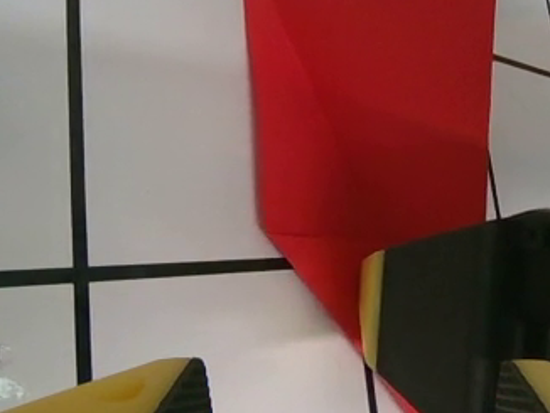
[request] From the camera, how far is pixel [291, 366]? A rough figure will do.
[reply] It's roughly 21 cm from the lens.
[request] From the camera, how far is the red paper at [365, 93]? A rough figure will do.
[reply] It's roughly 23 cm from the lens.
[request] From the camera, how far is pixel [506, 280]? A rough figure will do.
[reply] It's roughly 17 cm from the lens.
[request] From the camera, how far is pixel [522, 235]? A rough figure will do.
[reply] It's roughly 16 cm from the lens.
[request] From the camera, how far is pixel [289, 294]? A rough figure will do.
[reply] It's roughly 22 cm from the lens.
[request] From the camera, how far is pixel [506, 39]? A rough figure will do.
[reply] It's roughly 35 cm from the lens.
